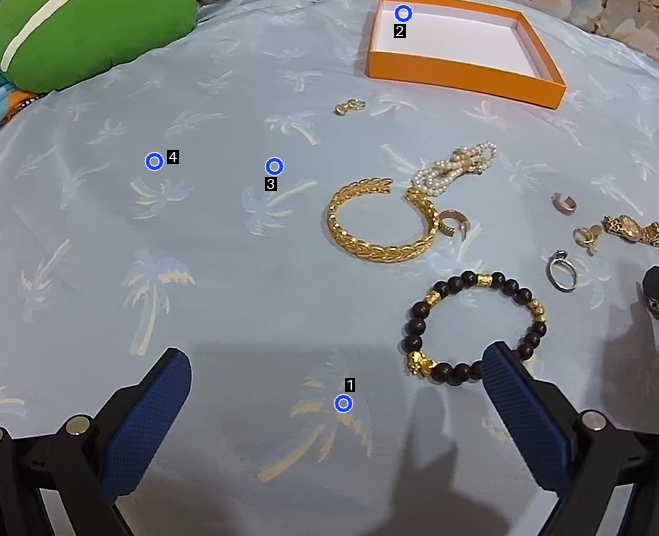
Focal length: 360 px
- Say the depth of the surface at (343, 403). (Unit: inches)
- approximately 5.2 inches
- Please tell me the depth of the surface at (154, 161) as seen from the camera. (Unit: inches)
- approximately 9.1 inches
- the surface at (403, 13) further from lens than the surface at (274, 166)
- yes
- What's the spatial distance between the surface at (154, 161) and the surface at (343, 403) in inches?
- approximately 8.3 inches
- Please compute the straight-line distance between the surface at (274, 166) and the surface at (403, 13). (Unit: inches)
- approximately 14.7 inches
